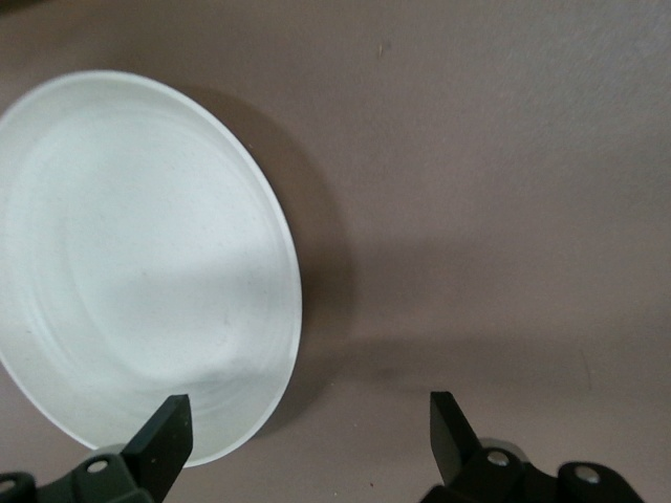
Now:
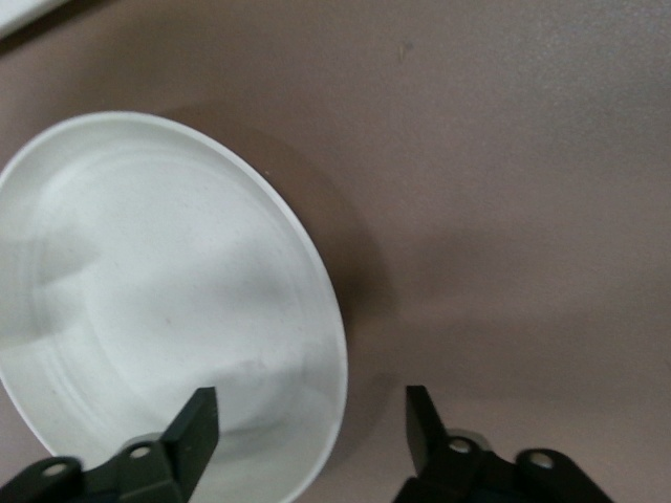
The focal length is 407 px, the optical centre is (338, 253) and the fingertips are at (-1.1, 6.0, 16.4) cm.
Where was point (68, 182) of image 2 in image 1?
[64, 134]
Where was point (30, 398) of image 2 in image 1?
[5, 335]
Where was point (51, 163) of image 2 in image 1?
[50, 114]
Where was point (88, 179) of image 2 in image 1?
[84, 133]
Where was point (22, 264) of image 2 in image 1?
[12, 207]
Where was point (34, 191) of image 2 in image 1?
[30, 138]
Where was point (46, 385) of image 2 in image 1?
[22, 324]
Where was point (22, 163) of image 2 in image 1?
[22, 111]
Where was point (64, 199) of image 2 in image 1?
[58, 149]
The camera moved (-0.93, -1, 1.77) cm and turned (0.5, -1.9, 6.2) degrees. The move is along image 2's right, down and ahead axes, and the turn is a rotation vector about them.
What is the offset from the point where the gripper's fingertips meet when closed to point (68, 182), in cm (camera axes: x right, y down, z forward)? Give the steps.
Match in image 1: (64, 134)
Lens distortion: small
With the camera's turn undone = (64, 134) rotated by (-0.5, 1.9, -6.2) degrees = (73, 169)
Disparity in y = 169 - 182 = -13 px
Pixels from centre = 169 - 253 = -84 px
Depth = (focal length * move down - pixels from centre * move ahead) / disparity = (407 * (-1) - (-84) * 1.77) / (-13) = (-407 - (-148.68)) / (-13) = -258.32 / (-13) = 19.9 cm
Right of the camera ≈ -13.4 cm
Down from the camera ≈ -3.5 cm
Offset = (right, down, depth) - fingertips = (-13.4, -3.5, 19.9) - (-1.1, 6.0, 16.4) = (-12.3, -9.5, 3.5) cm
Between the fingers? no
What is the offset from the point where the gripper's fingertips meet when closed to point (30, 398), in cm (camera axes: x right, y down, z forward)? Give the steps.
Match in image 1: (5, 335)
Lens distortion: small
With the camera's turn undone = (5, 335) rotated by (-0.5, 1.9, -6.2) degrees = (37, 371)
Disparity in y = 371 - 398 = -27 px
Pixels from centre = 371 - 253 = 118 px
Depth = (focal length * move down - pixels from centre * move ahead) / disparity = (407 * (-1) - 118 * 1.77) / (-27) = (-407 - 208.86) / (-27) = -615.86 / (-27) = 22.8 cm
Right of the camera ≈ -17.4 cm
Down from the camera ≈ 8.3 cm
Offset = (right, down, depth) - fingertips = (-17.4, 8.3, 22.8) - (-1.1, 6.0, 16.4) = (-16.3, 2.3, 6.4) cm
Between the fingers? no
